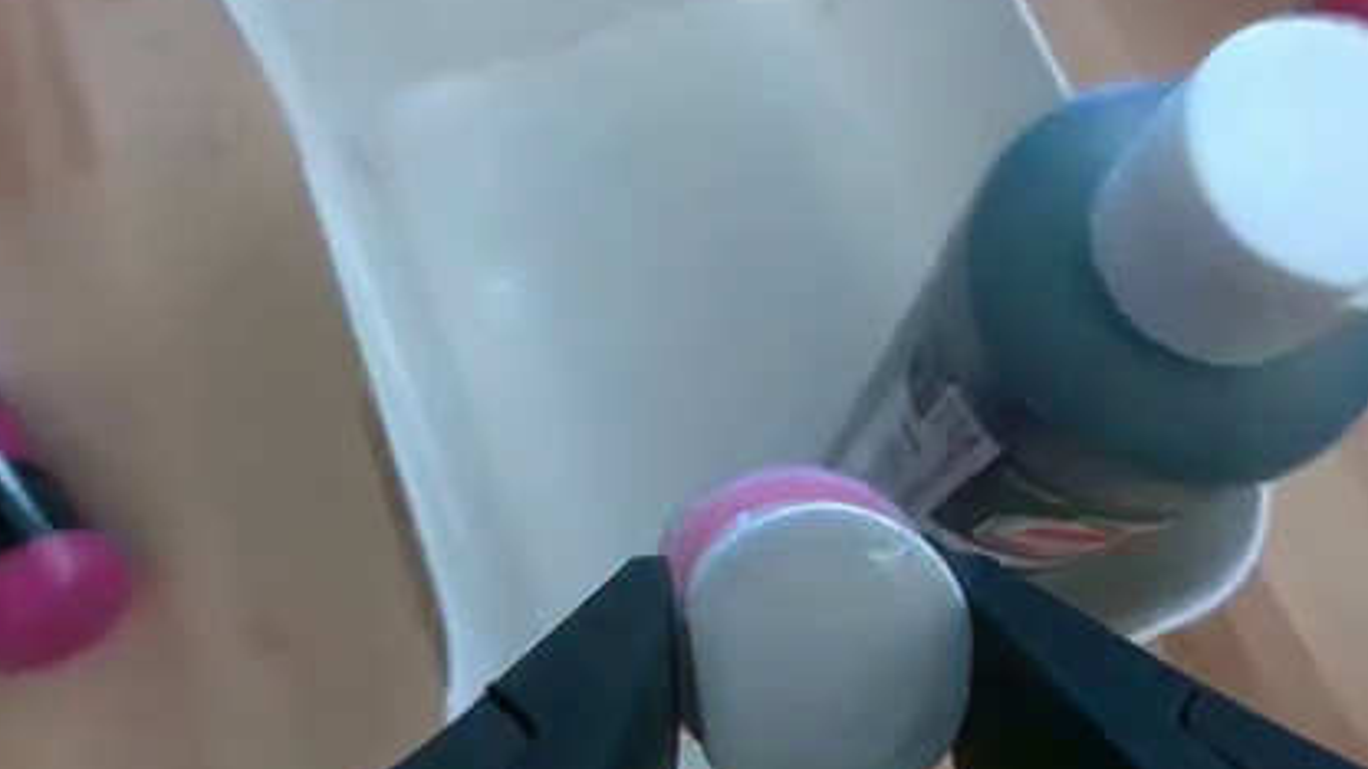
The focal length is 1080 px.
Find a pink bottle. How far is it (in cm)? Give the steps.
Pixel: (817, 635)
Edges: (689, 655), (970, 617)
Size in pixels = sqrt((970 - 689)**2 + (655 - 617)**2) = 284 px
Real size ~ 2.5 cm
Distance = focal length * real size / size in pixels = 1080 * 2.5 / 284 = 9.5 cm
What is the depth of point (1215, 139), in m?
0.094
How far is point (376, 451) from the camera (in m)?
0.252
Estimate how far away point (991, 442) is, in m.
0.132
